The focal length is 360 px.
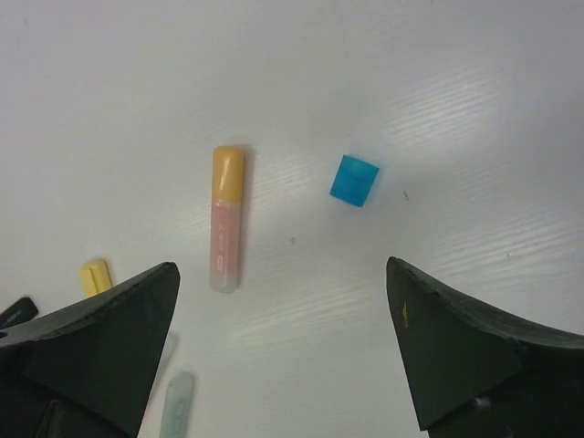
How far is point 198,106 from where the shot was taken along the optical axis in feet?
0.940

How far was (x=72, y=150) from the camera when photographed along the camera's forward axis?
326 millimetres

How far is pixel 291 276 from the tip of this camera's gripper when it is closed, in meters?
0.143

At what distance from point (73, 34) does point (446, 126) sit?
0.315 meters

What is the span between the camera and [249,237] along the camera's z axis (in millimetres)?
294

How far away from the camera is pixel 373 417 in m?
0.291

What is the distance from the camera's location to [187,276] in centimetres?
31.6

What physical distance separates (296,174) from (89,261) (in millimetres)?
221

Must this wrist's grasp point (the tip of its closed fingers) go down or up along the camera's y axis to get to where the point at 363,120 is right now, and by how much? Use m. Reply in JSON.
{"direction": "up", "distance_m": 0.091}

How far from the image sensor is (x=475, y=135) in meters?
0.238

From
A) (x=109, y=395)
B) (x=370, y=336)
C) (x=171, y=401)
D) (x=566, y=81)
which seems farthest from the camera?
(x=171, y=401)

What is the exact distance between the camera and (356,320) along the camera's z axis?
281mm

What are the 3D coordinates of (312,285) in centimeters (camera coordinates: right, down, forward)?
(1.5, 5.0, 28.6)

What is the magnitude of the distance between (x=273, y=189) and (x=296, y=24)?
12.0 cm

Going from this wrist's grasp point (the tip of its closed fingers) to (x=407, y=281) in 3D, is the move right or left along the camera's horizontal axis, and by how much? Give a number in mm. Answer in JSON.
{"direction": "right", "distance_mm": 43}

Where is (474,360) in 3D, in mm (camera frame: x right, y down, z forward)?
(38, 30, 76)

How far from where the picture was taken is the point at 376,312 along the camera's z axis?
0.906 ft

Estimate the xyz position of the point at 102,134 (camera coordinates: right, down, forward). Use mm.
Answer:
(-168, -77, 315)

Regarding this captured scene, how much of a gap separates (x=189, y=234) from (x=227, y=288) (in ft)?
0.190

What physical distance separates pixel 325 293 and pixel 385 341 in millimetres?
59

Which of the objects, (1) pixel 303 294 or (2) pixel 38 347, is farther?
(1) pixel 303 294

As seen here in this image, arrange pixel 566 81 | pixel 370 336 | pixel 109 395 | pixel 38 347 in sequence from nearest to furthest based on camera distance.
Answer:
1. pixel 38 347
2. pixel 109 395
3. pixel 566 81
4. pixel 370 336

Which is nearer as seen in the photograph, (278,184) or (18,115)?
(278,184)

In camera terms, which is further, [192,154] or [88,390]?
[192,154]

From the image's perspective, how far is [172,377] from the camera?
0.337 metres

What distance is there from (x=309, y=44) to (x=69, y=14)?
21.4cm

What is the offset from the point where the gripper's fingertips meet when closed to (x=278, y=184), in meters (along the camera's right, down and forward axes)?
(-0.006, -0.048, 0.131)
